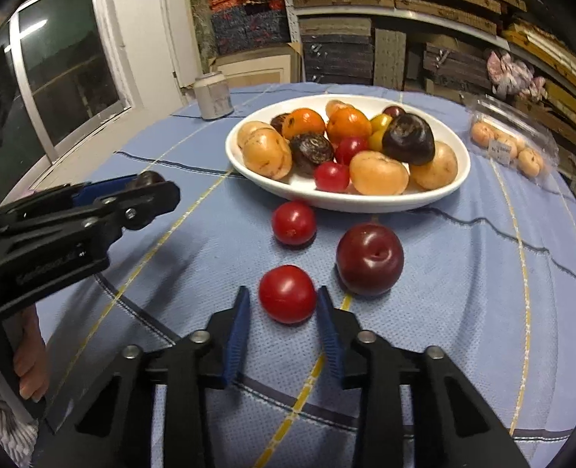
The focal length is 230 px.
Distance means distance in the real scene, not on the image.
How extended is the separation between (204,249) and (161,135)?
343 mm

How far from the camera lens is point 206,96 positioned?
0.352m

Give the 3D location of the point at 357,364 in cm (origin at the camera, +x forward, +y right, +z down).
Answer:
(6.9, 2.5, 4.5)

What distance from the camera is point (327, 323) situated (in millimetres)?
100

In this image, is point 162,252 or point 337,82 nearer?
point 162,252

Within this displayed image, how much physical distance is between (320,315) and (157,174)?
0.126 meters

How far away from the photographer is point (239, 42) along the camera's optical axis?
1.123m

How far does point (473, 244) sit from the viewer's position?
0.143 meters

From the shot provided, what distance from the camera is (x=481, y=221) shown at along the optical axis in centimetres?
15.4

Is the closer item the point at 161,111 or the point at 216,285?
the point at 216,285

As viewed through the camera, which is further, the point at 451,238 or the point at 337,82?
the point at 337,82

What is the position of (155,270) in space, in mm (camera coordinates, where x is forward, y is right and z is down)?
(165, -107, 29)

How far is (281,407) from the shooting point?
0.096 meters

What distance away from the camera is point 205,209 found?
20.6 cm

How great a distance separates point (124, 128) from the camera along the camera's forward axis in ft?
3.213

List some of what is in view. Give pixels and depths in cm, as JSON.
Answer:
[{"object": "red tomato", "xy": [288, 293], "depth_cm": 11.4}]

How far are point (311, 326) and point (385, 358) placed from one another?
0.211 feet

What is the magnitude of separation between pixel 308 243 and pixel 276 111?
0.215m
